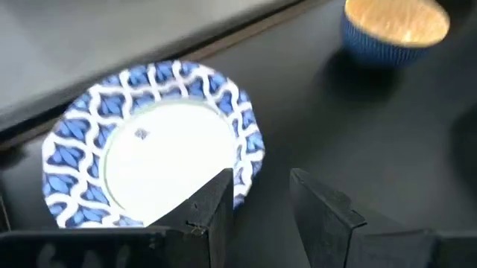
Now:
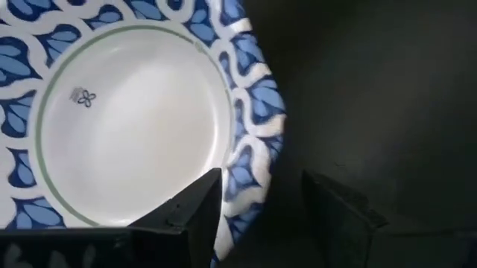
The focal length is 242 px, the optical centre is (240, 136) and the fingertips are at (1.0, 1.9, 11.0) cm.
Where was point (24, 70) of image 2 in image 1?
[117, 111]
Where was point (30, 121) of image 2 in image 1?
[107, 140]
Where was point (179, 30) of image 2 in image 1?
[212, 105]
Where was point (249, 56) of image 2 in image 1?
[249, 120]
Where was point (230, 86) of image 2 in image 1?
[236, 137]
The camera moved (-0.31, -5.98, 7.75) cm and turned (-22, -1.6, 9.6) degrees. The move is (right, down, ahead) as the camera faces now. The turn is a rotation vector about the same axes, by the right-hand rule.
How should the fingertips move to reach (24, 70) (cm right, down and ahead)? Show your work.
In image 1: (117, 111)
Lens distortion: small
With the camera's turn undone = (117, 111) rotated by (22, 1.6, -9.6) degrees = (102, 33)
Disparity in x = 102 − 24 = 78 px
Pixels from centre = 102 − 240 = -138 px
Depth = (focal length × move right − pixels from centre × move ahead) ÷ disparity = (242 × (-0.31) − (-138) × 7.75) ÷ 78 = (-75.02 − (-1069.5)) ÷ 78 = 994.48 ÷ 78 = 12.7 cm
Right of the camera ≈ -11.5 cm
Down from the camera ≈ -3.6 cm
Offset = (right, down, depth) − fingertips = (-11.5, -3.6, 12.7) − (1.0, 1.9, 11.0) = (-12.5, -5.5, 1.7) cm
If I closed now, would that point be between the fingertips? no
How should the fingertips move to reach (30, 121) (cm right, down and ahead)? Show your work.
In image 1: (107, 140)
Lens distortion: small
With the camera's turn undone = (107, 140) rotated by (22, 1.6, -9.6) degrees = (104, 67)
Disparity in x = 104 − 30 = 74 px
Pixels from centre = 104 − 240 = -136 px
Depth = (focal length × move right − pixels from centre × move ahead) ÷ disparity = (242 × (-0.31) − (-136) × 7.75) ÷ 74 = (-75.02 − (-1054)) ÷ 74 = 978.98 ÷ 74 = 13.2 cm
Right of the camera = (x − centre x) × depth ÷ focal length = (30 − 240) × 13.2 ÷ 242 = -11.5 cm
Down from the camera = (y − centre y) × depth ÷ focal length = (121 − 136) × 13.2 ÷ 242 = -0.8 cm
Offset = (right, down, depth) − fingertips = (-11.5, -0.8, 13.2) − (1.0, 1.9, 11.0) = (-12.5, -2.7, 2.2) cm
If I closed now, would that point be between the fingertips? no
